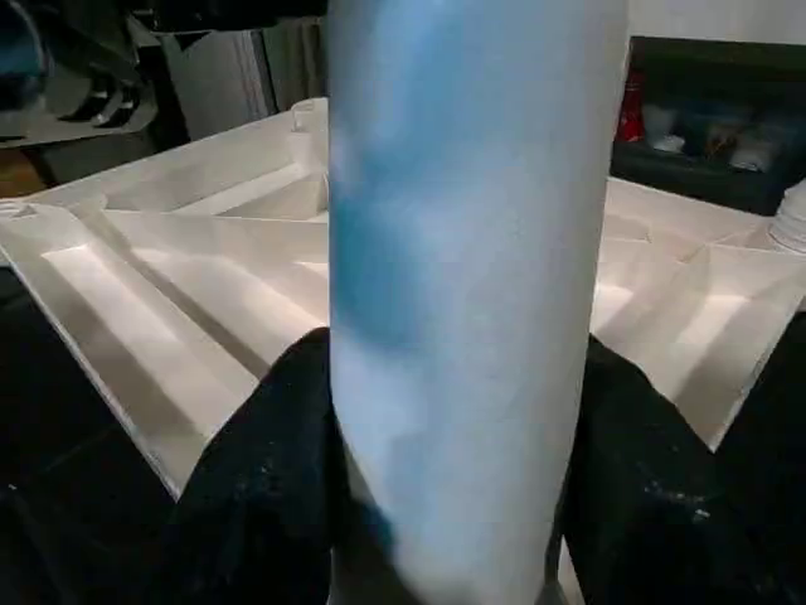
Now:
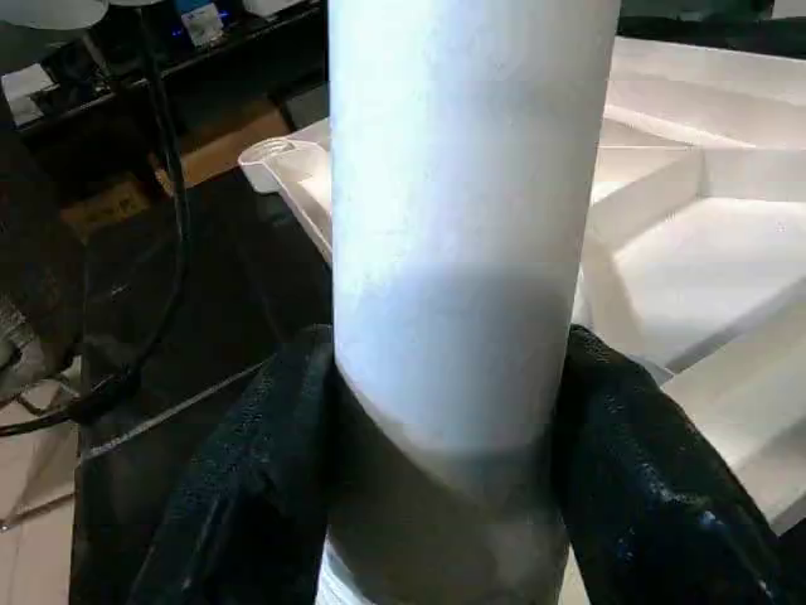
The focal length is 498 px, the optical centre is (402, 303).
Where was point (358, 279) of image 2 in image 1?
moved
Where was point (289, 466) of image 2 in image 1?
on the gripper
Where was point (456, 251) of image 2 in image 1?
moved
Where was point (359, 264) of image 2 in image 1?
moved
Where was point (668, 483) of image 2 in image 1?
on the gripper
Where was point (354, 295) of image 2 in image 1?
moved
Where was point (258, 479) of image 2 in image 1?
on the gripper
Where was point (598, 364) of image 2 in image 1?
on the gripper
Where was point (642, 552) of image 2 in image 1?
on the gripper
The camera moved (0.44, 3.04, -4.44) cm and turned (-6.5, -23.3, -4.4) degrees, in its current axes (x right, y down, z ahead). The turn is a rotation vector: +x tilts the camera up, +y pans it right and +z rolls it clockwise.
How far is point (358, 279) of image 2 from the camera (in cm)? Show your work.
Match in image 1: it moved, so can't triangulate
Depth by eye ≈ 7.4 cm
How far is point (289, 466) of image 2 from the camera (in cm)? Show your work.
Match in image 1: it moves with the camera, so can't triangulate
Depth by eye ≈ 6.6 cm
